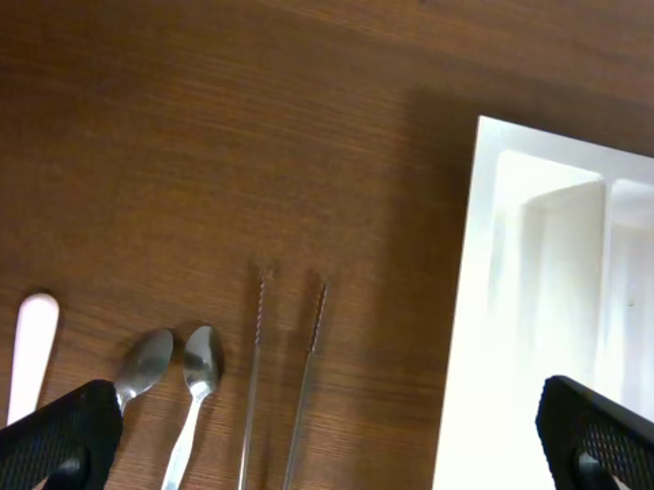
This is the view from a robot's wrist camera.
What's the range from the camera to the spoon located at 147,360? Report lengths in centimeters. 26.9 cm
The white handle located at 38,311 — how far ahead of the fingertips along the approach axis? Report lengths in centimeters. 15.4 cm
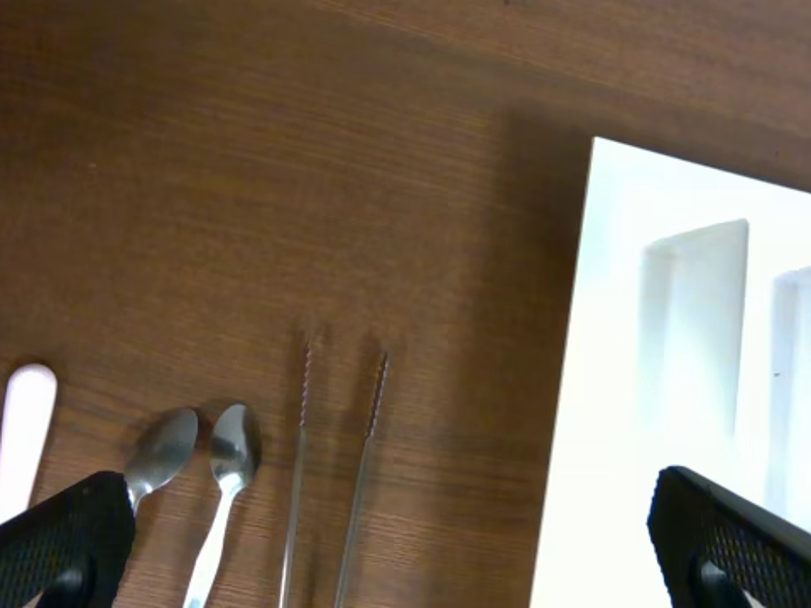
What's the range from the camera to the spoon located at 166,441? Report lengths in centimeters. 27.0 cm
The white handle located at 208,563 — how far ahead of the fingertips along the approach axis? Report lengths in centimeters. 11.3 cm
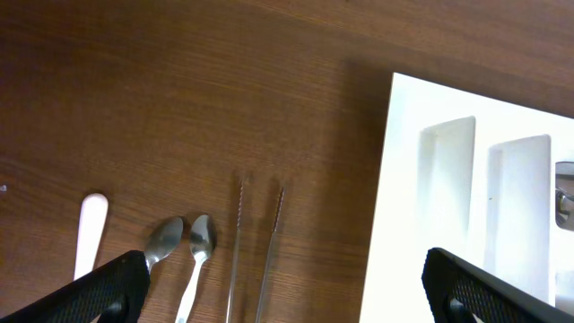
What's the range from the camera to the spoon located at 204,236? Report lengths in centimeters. 27.6 cm
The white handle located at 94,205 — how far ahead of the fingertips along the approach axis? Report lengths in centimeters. 15.4 cm
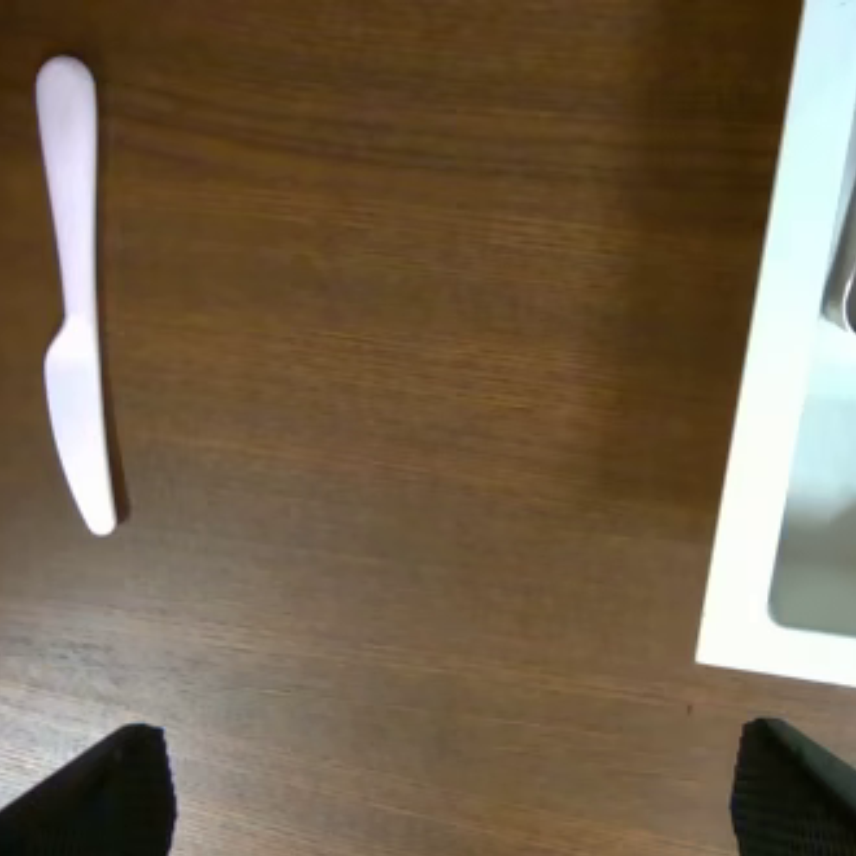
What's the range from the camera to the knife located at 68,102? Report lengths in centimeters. 30.5 cm
